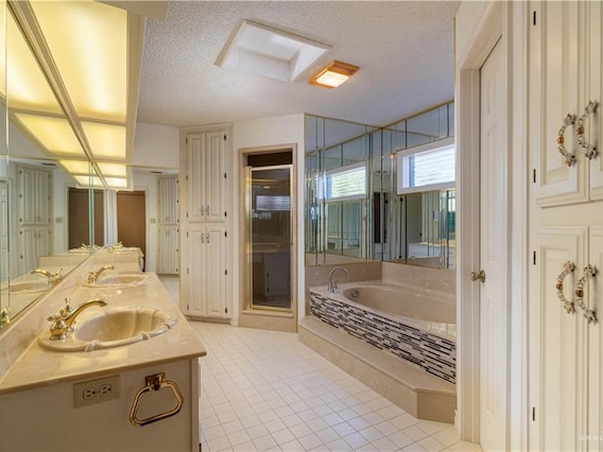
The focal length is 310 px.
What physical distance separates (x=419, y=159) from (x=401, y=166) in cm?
26

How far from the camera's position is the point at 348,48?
2297 millimetres

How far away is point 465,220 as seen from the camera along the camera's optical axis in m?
1.82

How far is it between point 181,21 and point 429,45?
1.71 m

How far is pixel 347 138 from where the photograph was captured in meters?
4.13

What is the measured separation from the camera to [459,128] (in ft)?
6.09

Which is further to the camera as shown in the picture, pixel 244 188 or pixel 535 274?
pixel 244 188

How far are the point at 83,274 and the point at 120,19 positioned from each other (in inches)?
72.7

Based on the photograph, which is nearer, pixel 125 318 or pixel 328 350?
pixel 125 318

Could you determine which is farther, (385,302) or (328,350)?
(385,302)

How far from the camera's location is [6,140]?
41.6 inches

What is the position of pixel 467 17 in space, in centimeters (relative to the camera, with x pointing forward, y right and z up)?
(170, 90, 113)

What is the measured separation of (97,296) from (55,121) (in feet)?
3.62

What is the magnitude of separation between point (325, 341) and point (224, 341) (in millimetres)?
1209

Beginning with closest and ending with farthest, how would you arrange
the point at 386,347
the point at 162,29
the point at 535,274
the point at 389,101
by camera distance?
the point at 535,274 < the point at 162,29 < the point at 386,347 < the point at 389,101

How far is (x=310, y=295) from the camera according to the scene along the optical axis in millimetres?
3738

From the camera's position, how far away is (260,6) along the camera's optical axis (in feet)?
6.08

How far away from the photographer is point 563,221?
892 mm

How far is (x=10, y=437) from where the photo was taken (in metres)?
0.91

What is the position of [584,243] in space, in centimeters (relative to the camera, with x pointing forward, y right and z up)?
(79, 72, -4)

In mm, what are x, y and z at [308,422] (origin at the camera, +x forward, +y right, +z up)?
(2025, 45, -1274)

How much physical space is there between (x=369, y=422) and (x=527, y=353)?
1290mm

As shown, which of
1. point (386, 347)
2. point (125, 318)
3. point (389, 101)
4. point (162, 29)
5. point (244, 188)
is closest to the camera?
point (125, 318)
